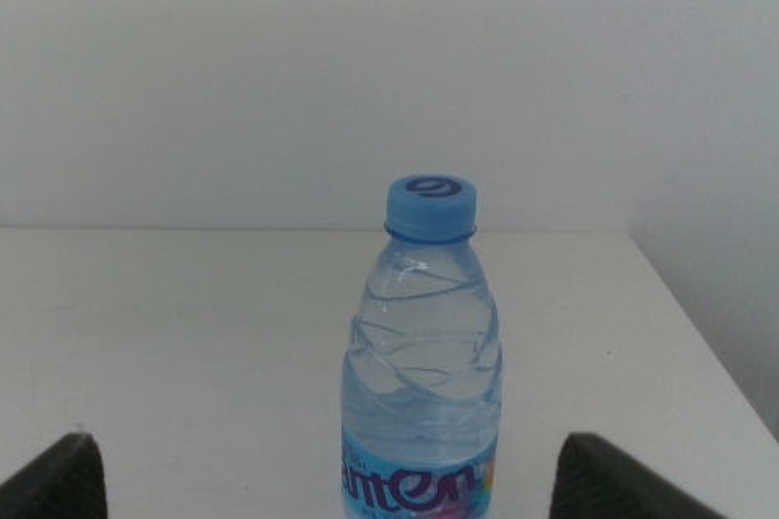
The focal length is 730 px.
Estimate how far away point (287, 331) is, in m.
0.492
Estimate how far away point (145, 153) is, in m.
0.632
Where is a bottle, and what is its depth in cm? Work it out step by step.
Position in the image: (422, 381)
Opposite edges: (342, 370), (500, 370)
Apparent size = 500 − 342 = 158 px
Actual size ≈ 5.9 cm
Depth = focal length × actual size / apparent size = 730 × 5.9 / 158 = 27.3 cm
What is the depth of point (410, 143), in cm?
60.2
